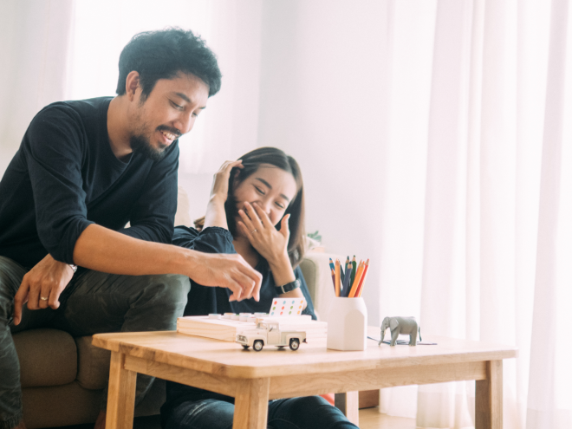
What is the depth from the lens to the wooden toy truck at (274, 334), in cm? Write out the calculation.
Edges: (236, 336), (305, 335)
Physical span across the view: about 11.3 cm
Apparent span = sqrt((305 - 236)^2 + (336 - 335)^2) = 69 px
Focal length: about 560 px
Depth = focal length * physical span / apparent span = 560 * 11.3 / 69 = 91.7 cm
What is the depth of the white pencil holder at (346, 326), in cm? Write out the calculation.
Edges: (346, 297), (346, 350)
Physical span across the view: about 9.1 cm
Apparent span = 350 - 297 = 53 px
Depth = focal length * physical span / apparent span = 560 * 9.1 / 53 = 96.2 cm
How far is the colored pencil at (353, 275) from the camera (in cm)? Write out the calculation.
Edges: (355, 255), (351, 294)
Physical span across the view: about 6.9 cm
Apparent span = sqrt((355 - 351)^2 + (294 - 255)^2) = 39 px
Depth = focal length * physical span / apparent span = 560 * 6.9 / 39 = 99.1 cm
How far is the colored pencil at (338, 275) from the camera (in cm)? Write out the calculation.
Edges: (338, 258), (337, 297)
Physical span across the view: about 6.9 cm
Apparent span = sqrt((338 - 337)^2 + (297 - 258)^2) = 39 px
Depth = focal length * physical span / apparent span = 560 * 6.9 / 39 = 99.1 cm
